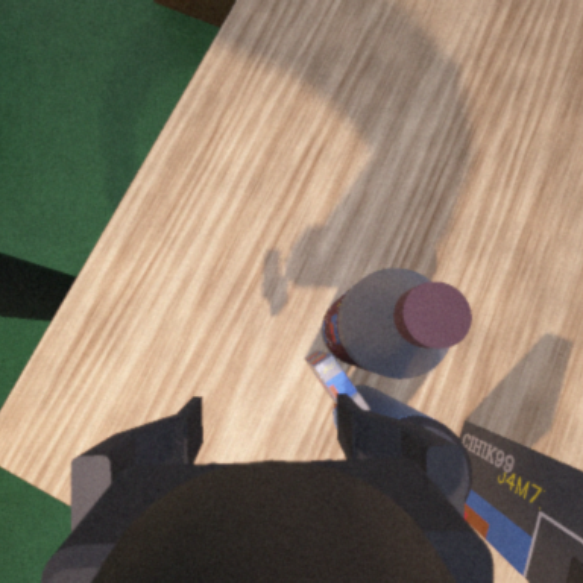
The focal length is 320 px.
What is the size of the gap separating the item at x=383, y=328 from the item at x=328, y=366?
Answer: Approx. 0.4 inches
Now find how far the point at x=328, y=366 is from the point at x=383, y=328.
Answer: Approx. 1.8 inches
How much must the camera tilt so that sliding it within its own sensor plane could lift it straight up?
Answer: Approx. 81 deg
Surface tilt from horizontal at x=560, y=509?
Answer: Approx. 90 deg
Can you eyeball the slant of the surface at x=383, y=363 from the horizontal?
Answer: Approx. 59 deg
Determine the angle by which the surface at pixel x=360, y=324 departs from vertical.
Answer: Approx. 32 deg
